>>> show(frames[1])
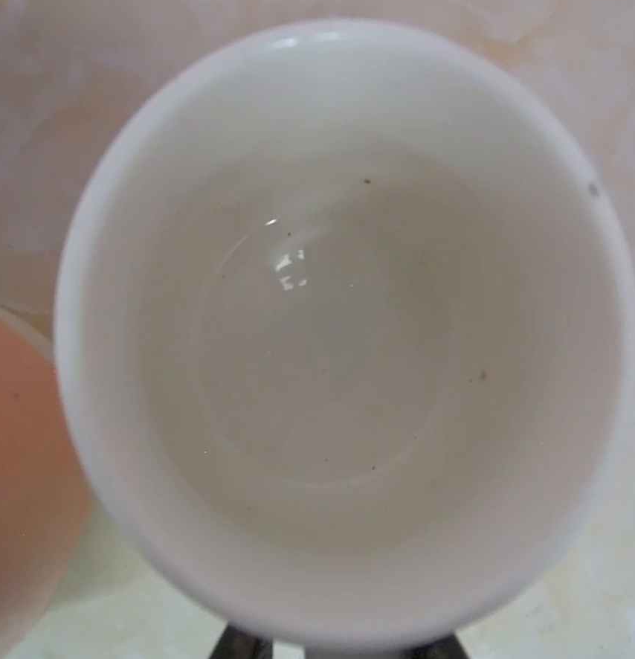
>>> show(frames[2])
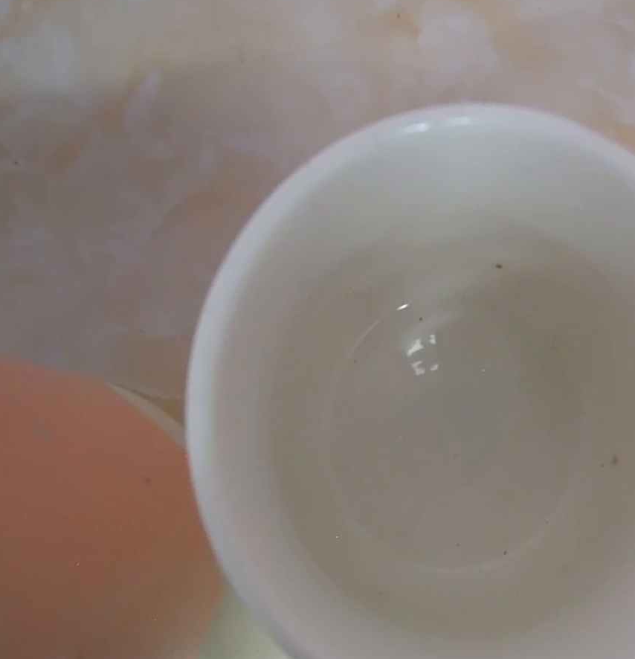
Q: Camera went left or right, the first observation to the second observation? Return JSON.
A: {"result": "left"}
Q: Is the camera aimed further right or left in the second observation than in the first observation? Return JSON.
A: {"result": "left"}
